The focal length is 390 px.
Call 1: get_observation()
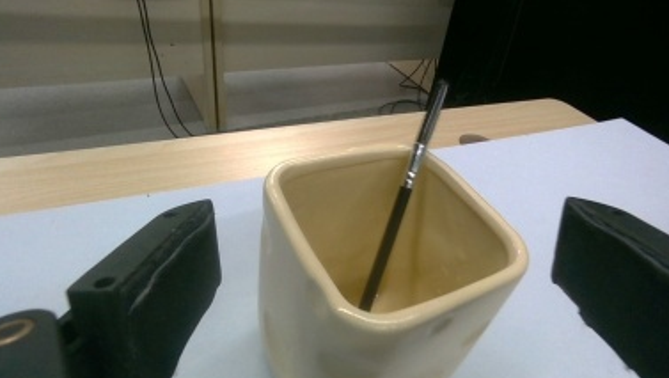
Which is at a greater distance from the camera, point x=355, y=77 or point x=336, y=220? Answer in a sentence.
The more distant is point x=355, y=77.
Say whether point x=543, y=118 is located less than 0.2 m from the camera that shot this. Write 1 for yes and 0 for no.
0
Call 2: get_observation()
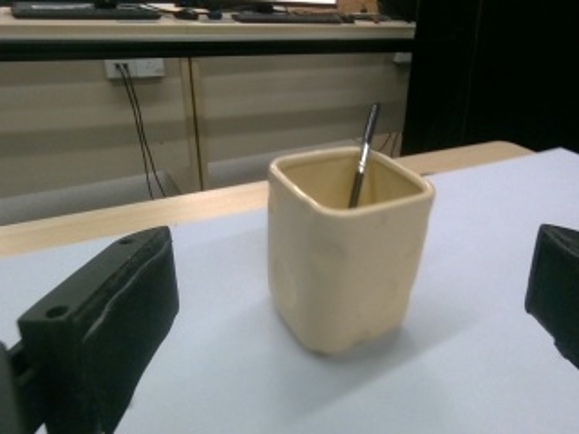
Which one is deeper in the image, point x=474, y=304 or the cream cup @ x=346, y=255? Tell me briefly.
Point x=474, y=304.
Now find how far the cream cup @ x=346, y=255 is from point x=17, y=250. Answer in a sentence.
The distance is about 0.34 m.
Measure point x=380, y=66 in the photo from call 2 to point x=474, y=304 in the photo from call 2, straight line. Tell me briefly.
About 1.61 m, straight-line.
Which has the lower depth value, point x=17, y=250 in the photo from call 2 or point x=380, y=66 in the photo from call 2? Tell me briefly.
point x=17, y=250 in the photo from call 2
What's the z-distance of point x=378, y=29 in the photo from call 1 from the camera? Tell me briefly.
1.57 m.
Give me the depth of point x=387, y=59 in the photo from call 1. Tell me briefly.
1.69 m, roughly.
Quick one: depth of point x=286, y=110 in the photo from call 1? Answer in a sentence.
I'd say 1.68 m.
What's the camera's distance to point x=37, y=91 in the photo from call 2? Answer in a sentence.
It's 1.17 m away.
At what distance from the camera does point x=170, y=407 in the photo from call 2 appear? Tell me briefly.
Roughly 0.22 m.
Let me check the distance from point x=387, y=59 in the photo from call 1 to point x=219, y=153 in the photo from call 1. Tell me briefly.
About 1.47 m.
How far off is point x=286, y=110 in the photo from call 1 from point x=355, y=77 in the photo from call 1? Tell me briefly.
Just about 0.38 m.
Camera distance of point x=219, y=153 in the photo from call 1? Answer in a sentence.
That's 0.36 m.
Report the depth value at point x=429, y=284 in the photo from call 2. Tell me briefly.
Depth: 0.31 m.
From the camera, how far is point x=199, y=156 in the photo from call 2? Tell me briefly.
Looks like 1.51 m.
